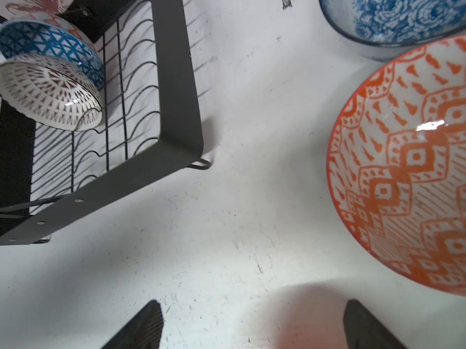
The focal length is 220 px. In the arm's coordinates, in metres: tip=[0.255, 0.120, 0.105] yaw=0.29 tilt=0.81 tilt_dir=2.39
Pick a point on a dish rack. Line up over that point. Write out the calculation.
Dish rack: at (60, 172)
Where the gripper would land: (307, 275)
Error right in the image ≈ -0.388 m
Error up in the image ≈ 0.124 m
Image right, in the arm's axes = (cos(yaw), sin(yaw)) = (cos(0.29), sin(0.29)) = (0.958, 0.286)
Image up, in the arm's axes = (-sin(yaw), cos(yaw)) = (-0.286, 0.958)
Move = error right × image right + error up × image up = -0.388 × (0.958, 0.286) + 0.124 × (-0.286, 0.958) = (-0.407, 0.008) m
Goal = tip + move = (0.255, 0.120) + (-0.407, 0.008) = (-0.152, 0.128) m
Length of the move = √((-0.407)² + 0.008²) = 0.407 m
Lined up before the move (within 0.02 m)? 0.407 ≥ 0.02, so no
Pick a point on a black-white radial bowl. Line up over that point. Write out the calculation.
Black-white radial bowl: at (40, 84)
Where the gripper would land: (307, 275)
Error right in the image ≈ -0.360 m
Error up in the image ≈ 0.235 m
Image right, in the arm's axes = (cos(yaw), sin(yaw)) = (cos(0.29), sin(0.29)) = (0.958, 0.286)
Image up, in the arm's axes = (-sin(yaw), cos(yaw)) = (-0.286, 0.958)
Move = error right × image right + error up × image up = -0.360 × (0.958, 0.286) + 0.235 × (-0.286, 0.958) = (-0.412, 0.122) m
Goal = tip + move = (0.255, 0.120) + (-0.412, 0.122) = (-0.157, 0.242) m
Length of the move = √((-0.412)² + 0.122²) = 0.430 m
Lined up before the move (within 0.02 m)? 0.430 ≥ 0.02, so no
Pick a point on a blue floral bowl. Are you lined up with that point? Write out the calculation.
Blue floral bowl: at (387, 24)
Where the gripper would land: (307, 275)
Error right in the image ≈ 0.075 m
Error up in the image ≈ 0.179 m
Image right, in the arm's axes = (cos(yaw), sin(yaw)) = (cos(0.29), sin(0.29)) = (0.958, 0.286)
Image up, in the arm's axes = (-sin(yaw), cos(yaw)) = (-0.286, 0.958)
Move = error right × image right + error up × image up = 0.075 × (0.958, 0.286) + 0.179 × (-0.286, 0.958) = (0.021, 0.193) m
Goal = tip + move = (0.255, 0.120) + (0.021, 0.193) = (0.276, 0.313) m
Length of the move = √(0.021² + 0.193²) = 0.194 m
Lined up (within 0.02 m)? 0.194 ≥ 0.02, so no
